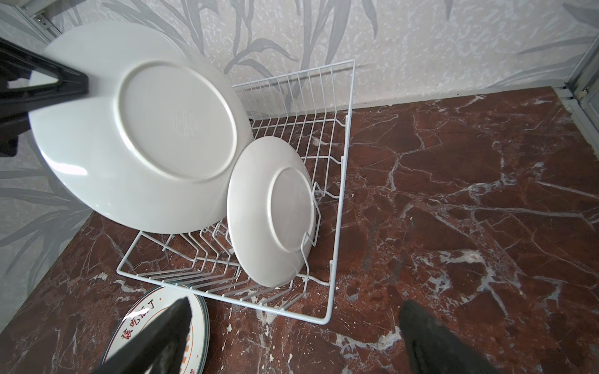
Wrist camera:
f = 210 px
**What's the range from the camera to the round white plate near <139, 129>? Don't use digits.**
eighteen centimetres

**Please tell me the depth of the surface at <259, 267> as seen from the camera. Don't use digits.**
twenty-four centimetres

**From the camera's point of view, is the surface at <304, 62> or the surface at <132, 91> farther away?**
the surface at <304, 62>

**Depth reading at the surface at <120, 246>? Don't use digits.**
fifty-three centimetres

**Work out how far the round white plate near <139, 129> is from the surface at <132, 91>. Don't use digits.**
three centimetres

